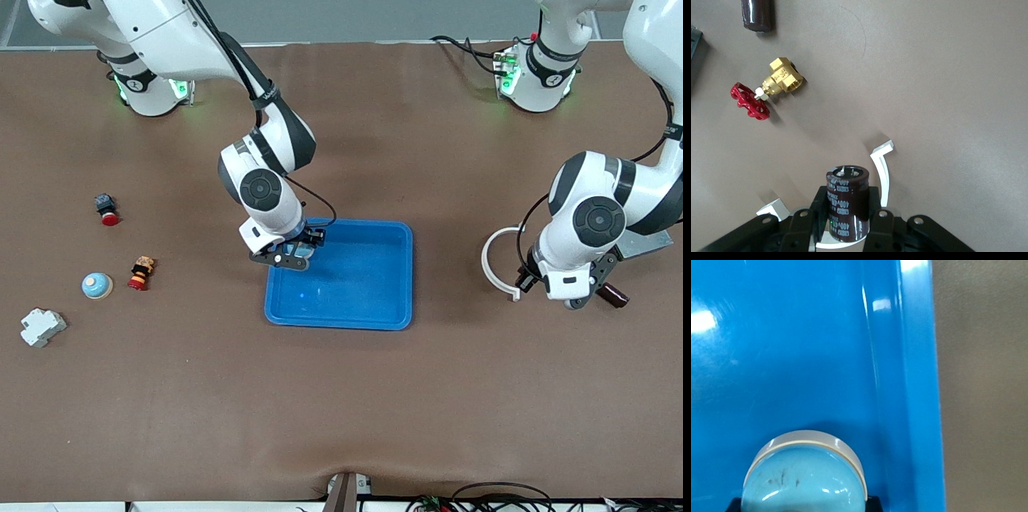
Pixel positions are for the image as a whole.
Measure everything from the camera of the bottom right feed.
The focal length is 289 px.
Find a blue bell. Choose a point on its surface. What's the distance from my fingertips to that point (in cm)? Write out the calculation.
Where the fingertips would meet: pixel (805, 508), depth ~ 16.4 cm
Blue bell: pixel (803, 498), depth ~ 12.0 cm
Ahead = object depth - fingertip depth = 12.0 - 16.4 = -4.4 cm
Right of the fingertips ~ 0.2 cm
Down from the fingertips ~ -2.0 cm
Total distance = sqrt(ahead**2 + right**2 + down**2) = sqrt((-4.4)**2 + 0.2**2 + (-2.0)**2) = 4.8 cm
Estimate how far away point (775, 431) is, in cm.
16.6
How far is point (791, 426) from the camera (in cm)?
16.5
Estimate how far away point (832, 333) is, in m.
0.15
